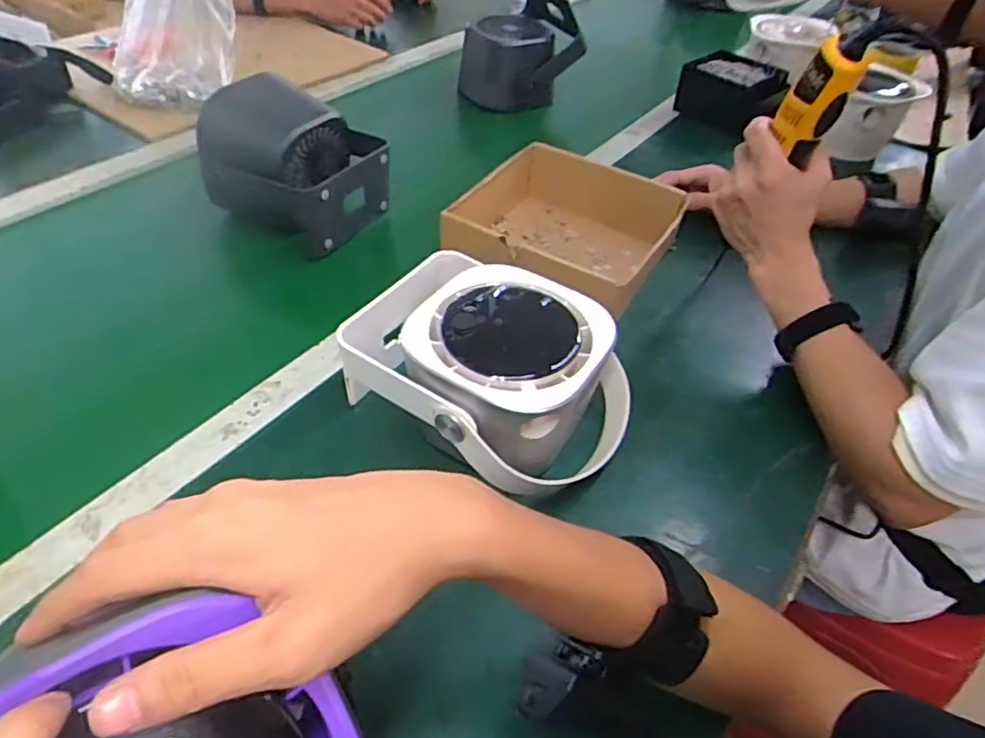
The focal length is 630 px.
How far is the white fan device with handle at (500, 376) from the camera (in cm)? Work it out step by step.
Endpoints: (360, 309), (613, 456)
Physical size ≈ 23.7 cm
Size in pixels = √((613 − 360)² + (456 − 309)²) = 293 px
Distance from the camera = focal length × physical size ÷ size in pixels = 630 × 23.7 ÷ 293 = 51.0 cm
